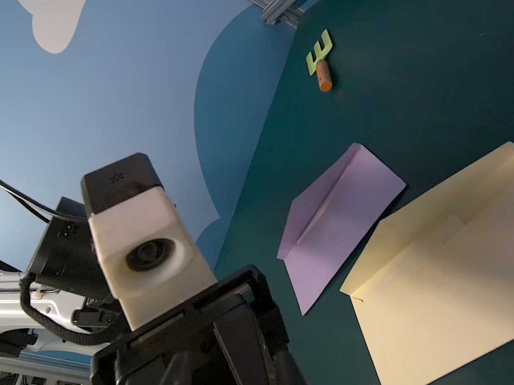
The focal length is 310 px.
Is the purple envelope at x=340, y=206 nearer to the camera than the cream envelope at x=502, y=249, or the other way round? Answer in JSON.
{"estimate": "cream envelope"}
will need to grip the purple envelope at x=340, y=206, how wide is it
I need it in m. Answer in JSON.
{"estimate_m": 0.110}
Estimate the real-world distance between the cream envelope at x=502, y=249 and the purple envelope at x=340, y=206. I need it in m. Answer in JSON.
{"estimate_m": 0.206}
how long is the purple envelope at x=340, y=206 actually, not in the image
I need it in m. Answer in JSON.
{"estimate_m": 0.211}
